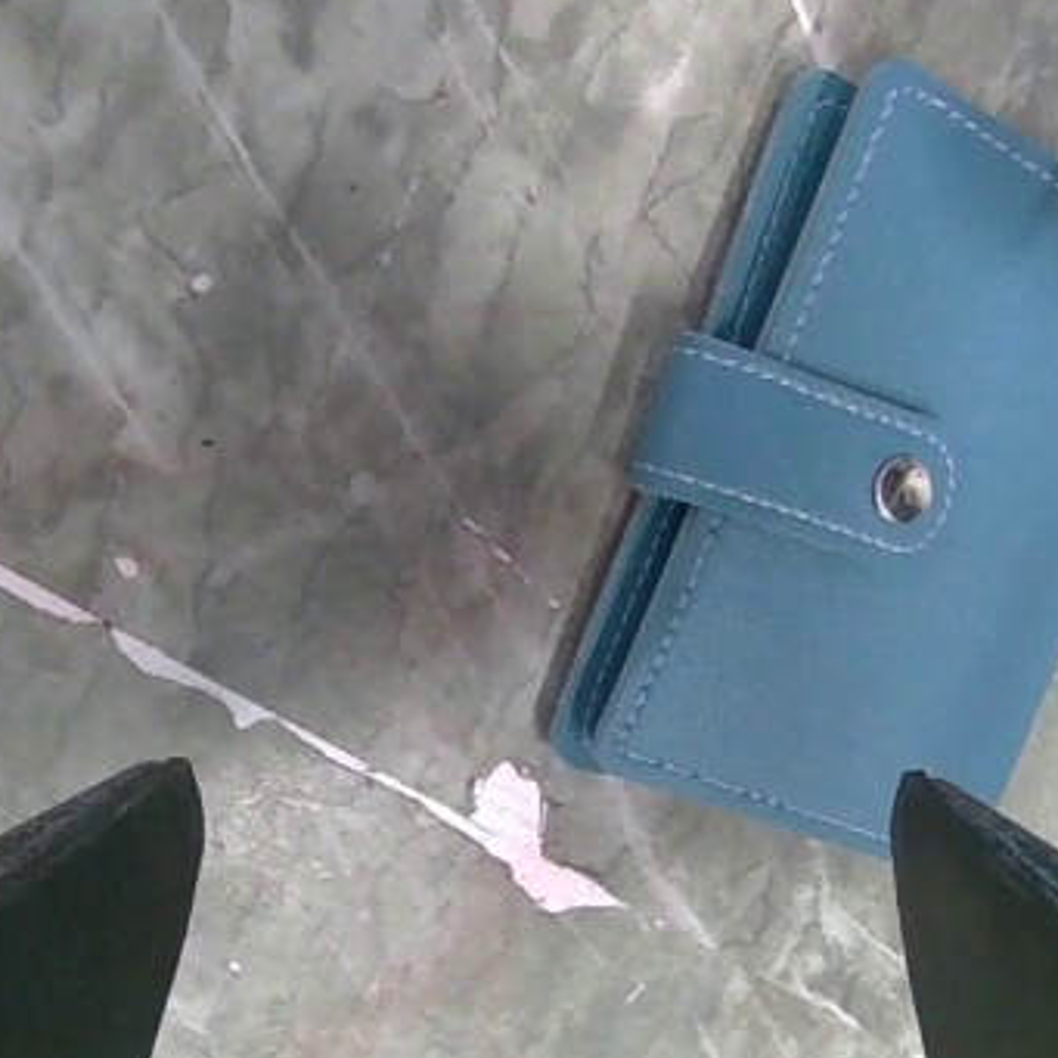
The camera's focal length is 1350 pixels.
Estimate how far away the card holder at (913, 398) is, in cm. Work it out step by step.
Actual size ≈ 10.4 cm
Edge pixels: (736, 809), (1020, 137)
Apparent size = √((1020 - 736)² + (809 - 137)²) = 730 px
Distance = focal length × actual size / apparent size = 1350 × 10.4 / 730 = 19.2 cm
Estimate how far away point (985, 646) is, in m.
0.206
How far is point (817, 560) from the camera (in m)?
0.191
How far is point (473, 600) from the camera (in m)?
0.189
